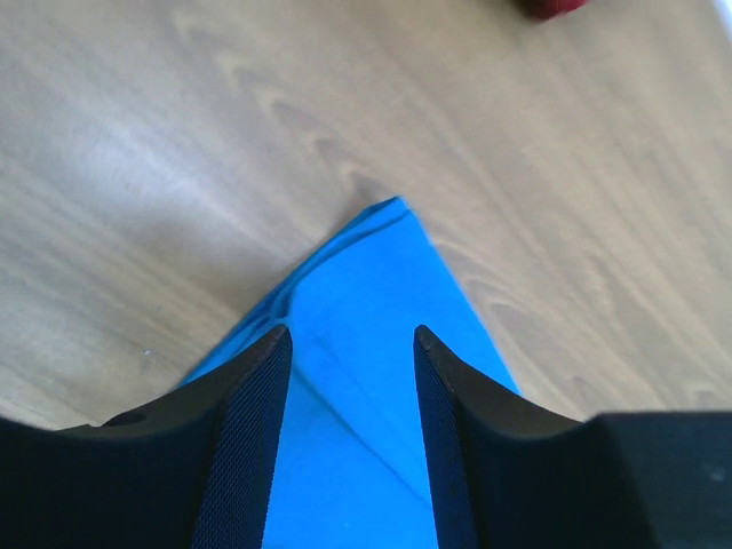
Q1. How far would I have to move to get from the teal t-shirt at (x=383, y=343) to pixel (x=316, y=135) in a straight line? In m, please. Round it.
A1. The estimated distance from pixel (x=316, y=135) to the teal t-shirt at (x=383, y=343) is 0.11 m.

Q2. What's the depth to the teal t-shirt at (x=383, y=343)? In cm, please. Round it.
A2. The teal t-shirt at (x=383, y=343) appears at a camera distance of 24 cm.

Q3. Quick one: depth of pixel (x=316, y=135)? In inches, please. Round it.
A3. Along the camera's viewing axis, pixel (x=316, y=135) is 9 in out.

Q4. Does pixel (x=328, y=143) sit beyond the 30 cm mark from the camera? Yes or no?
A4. no

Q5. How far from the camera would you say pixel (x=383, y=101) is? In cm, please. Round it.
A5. Pixel (x=383, y=101) is at a depth of 23 cm.

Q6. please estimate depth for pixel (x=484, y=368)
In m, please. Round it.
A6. Pixel (x=484, y=368) has a depth from the camera of 0.27 m.

